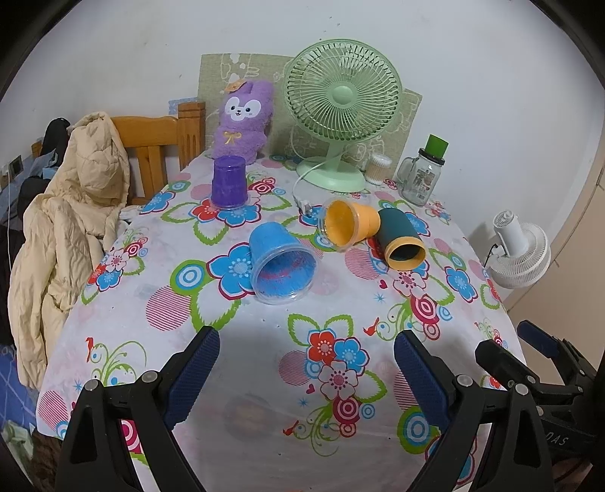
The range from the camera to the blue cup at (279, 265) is 0.30 m.
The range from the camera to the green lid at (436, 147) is 0.44 m.
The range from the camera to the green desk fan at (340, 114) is 0.35 m.
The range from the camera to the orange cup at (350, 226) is 0.35 m.
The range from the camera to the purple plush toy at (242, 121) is 0.45 m.
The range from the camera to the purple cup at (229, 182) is 0.34 m.
